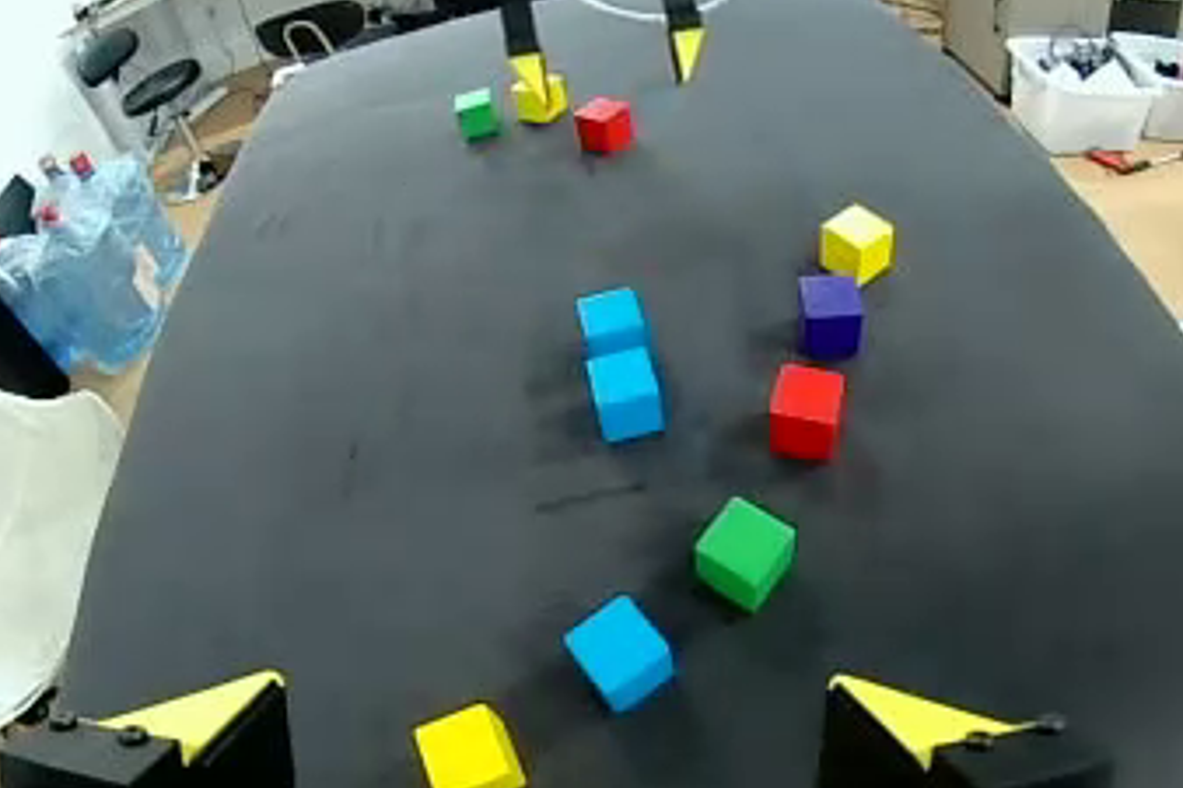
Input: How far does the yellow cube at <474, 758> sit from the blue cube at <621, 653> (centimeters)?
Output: 6.8 cm
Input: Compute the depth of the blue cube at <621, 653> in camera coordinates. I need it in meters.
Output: 0.266 m
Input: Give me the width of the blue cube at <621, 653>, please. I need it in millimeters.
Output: 33 mm
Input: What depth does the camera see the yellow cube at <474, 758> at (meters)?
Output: 0.251 m
